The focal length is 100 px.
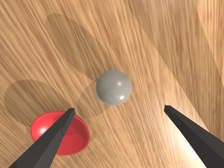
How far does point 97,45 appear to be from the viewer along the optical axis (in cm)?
19.7

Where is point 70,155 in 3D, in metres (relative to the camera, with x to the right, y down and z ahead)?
(-0.122, 0.213, 0.305)

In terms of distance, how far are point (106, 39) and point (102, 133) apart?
0.763ft

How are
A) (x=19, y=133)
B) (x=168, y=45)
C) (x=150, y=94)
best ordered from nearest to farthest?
(x=168, y=45) → (x=150, y=94) → (x=19, y=133)

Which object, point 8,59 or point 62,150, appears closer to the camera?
point 8,59

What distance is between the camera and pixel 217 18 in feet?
0.613

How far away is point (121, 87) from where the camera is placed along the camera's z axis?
162mm

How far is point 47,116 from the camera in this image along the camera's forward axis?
0.232m

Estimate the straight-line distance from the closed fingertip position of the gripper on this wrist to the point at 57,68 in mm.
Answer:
160

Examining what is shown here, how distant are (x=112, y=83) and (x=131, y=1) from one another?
14.2cm

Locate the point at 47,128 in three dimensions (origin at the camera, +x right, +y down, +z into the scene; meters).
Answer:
(-0.157, 0.108, 0.252)

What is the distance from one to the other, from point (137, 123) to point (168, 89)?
0.384 ft

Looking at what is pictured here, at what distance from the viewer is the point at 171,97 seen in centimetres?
24.4

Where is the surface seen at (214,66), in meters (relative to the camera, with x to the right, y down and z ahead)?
(0.219, -0.037, 0.220)

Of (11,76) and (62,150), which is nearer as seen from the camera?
(11,76)

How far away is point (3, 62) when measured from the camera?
0.203 m

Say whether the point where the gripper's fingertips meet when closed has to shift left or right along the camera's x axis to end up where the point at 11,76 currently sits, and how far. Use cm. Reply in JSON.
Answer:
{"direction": "left", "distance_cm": 21.8}

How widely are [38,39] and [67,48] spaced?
0.053m

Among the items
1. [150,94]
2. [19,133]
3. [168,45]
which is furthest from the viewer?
[19,133]

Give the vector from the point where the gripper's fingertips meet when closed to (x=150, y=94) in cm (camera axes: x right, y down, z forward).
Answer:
(8.1, -0.5, 11.4)

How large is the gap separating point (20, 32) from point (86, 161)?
1.206 ft

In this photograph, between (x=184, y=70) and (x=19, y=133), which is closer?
(x=184, y=70)

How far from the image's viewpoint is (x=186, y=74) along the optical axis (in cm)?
22.4

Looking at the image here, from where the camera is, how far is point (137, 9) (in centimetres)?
17.8

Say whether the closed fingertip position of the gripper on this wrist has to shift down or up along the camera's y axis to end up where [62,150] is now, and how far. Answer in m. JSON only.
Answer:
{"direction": "down", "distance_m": 0.134}

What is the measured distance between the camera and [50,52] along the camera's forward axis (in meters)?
0.199

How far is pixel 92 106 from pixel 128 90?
11.5cm
